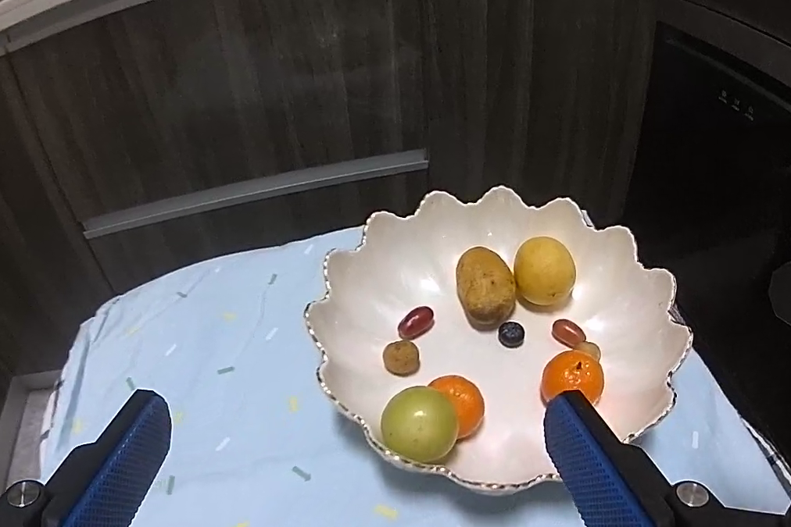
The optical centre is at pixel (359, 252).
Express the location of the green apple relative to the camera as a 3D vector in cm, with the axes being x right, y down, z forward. 3.5, 9.1, 26.2
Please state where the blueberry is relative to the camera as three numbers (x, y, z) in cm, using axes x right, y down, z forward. 12.2, 5.7, 36.6
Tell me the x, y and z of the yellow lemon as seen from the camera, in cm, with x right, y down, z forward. 15.1, 0.8, 36.9
